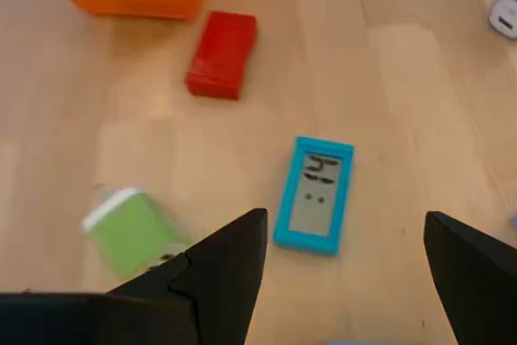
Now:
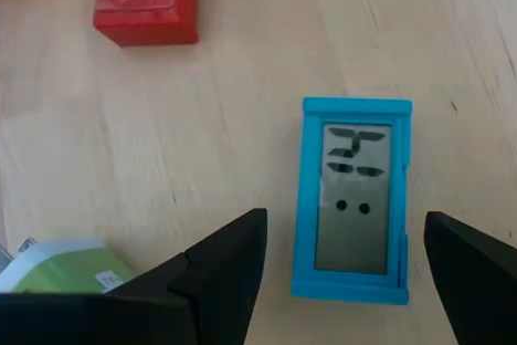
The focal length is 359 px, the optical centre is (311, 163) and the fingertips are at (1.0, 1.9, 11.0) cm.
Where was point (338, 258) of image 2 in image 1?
[302, 225]
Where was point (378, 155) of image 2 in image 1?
[333, 173]
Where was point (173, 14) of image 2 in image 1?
[230, 82]
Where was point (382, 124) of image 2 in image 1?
[337, 156]
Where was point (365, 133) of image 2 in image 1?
[327, 160]
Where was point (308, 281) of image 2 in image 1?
[283, 236]
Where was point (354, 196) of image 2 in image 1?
[316, 192]
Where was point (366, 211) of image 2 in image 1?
[321, 202]
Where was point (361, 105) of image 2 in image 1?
[328, 144]
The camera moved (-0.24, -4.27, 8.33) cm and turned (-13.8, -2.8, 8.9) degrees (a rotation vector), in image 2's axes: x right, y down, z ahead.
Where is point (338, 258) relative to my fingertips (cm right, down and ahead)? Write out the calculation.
In image 1: (302, 225)
Lens distortion: small
Corrected for the turn = (302, 225) rotated by (13.8, 2.8, -8.9) degrees = (322, 137)
Disparity in y = 137 - 258 = -121 px
Pixels from centre = 137 - 163 = -26 px
Depth = (focal length · move down - pixels from centre · move ahead) / disparity = (359 · (-4.27) - (-26) · 8.33) / (-121) = (-1532.93 - (-216.58)) / (-121) = -1316.35 / (-121) = 10.9 cm
Right of the camera = (x - centre x) · depth / focal length = (338 - 311) · 10.9 / 359 = 0.8 cm
Down from the camera = (y - centre y) · depth / focal length = (258 - 163) · 10.9 / 359 = 2.9 cm
Offset = (right, down, depth) - fingertips = (0.8, 2.9, 10.9) - (1.0, 1.9, 11.0) = (-0.2, 1.0, -0.1) cm
If I closed now, would that point be between the fingertips? yes
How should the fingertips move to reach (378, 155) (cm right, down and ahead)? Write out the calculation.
In image 1: (333, 173)
Lens distortion: small
Corrected for the turn = (333, 173) rotated by (13.8, 2.8, -8.9) degrees = (346, 80)
Disparity in y = 80 - 155 = -75 px
Pixels from centre = 80 - 163 = -83 px
Depth = (focal length · move down - pixels from centre · move ahead) / disparity = (359 · (-4.27) - (-83) · 8.33) / (-75) = (-1532.93 - (-691.39)) / (-75) = -841.54 / (-75) = 11.2 cm
Right of the camera = (x - centre x) · depth / focal length = (378 - 311) · 11.2 / 359 = 2.1 cm
Down from the camera = (y - centre y) · depth / focal length = (155 - 163) · 11.2 / 359 = -0.2 cm
Offset = (right, down, depth) - fingertips = (2.1, -0.2, 11.2) - (1.0, 1.9, 11.0) = (1.1, -2.1, 0.2) cm
If I closed now, would that point be between the fingertips? no
